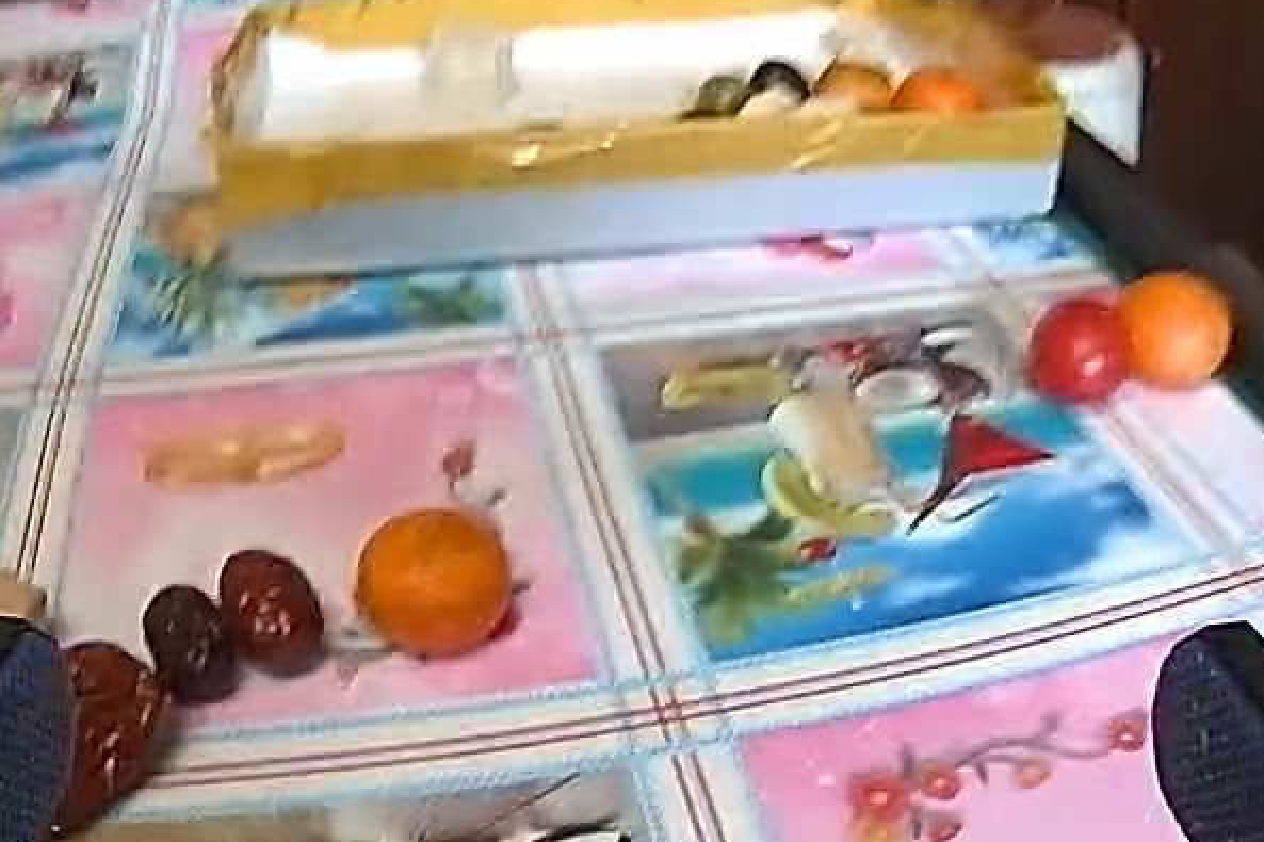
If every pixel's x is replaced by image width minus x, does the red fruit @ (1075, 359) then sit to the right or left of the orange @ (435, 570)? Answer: left
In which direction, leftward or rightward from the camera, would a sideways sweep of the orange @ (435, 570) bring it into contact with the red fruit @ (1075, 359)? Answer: rightward
